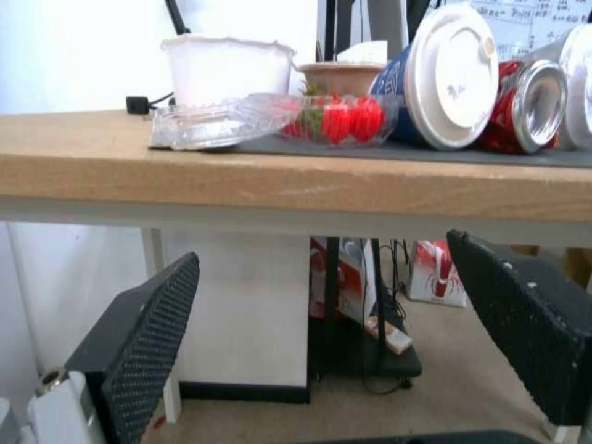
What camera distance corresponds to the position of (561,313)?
7.1 centimetres

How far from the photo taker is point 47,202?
0.672 ft

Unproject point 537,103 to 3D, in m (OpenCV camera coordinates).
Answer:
(0.185, -0.072, 0.234)

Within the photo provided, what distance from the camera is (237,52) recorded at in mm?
420

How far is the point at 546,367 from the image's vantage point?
0.07m

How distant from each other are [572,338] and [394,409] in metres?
1.10

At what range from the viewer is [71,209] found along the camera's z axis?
20.7 centimetres

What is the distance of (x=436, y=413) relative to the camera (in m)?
1.02

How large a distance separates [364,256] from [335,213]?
92.5 cm

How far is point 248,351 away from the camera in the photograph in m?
0.99

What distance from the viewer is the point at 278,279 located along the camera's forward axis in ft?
3.03

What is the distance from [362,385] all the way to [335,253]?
15.40 inches

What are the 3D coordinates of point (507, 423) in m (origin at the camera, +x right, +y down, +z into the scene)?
(0.693, 0.494, 1.006)

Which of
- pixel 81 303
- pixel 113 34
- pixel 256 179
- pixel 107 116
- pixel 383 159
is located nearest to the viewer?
pixel 256 179

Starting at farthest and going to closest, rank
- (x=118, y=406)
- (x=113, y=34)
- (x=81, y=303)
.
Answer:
(x=81, y=303)
(x=113, y=34)
(x=118, y=406)

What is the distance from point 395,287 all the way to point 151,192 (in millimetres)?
1586

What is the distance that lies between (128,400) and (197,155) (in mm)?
151

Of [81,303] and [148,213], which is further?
[81,303]

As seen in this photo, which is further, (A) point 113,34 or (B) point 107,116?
(A) point 113,34

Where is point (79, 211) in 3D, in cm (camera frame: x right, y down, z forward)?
(-15.4, -0.8, 20.8)

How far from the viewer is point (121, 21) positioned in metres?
0.77

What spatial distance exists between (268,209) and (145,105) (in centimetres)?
49.1

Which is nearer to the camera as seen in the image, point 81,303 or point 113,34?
point 113,34
